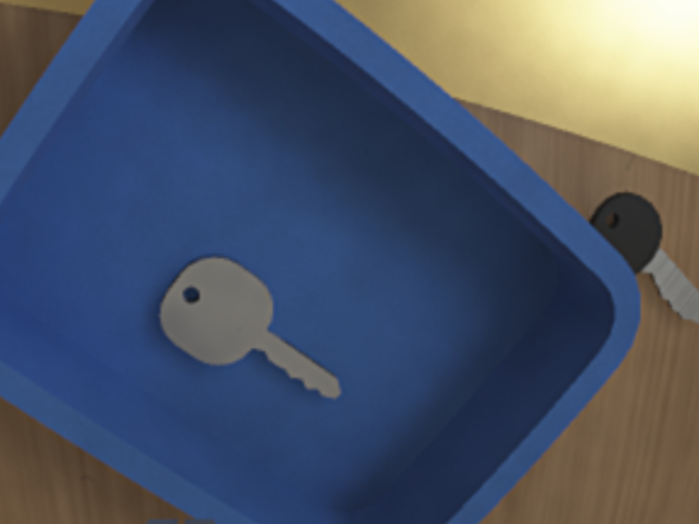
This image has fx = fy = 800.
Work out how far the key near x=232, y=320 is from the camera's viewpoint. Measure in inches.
About 7.1 in.
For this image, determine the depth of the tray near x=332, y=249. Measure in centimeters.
The tray near x=332, y=249 sits about 18.5 cm away.
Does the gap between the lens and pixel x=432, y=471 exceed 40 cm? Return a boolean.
False
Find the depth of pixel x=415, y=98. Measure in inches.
That's 5.9 in.
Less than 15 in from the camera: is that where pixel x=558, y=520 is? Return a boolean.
True
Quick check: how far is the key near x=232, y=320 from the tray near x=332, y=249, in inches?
Approximately 1.1 in.
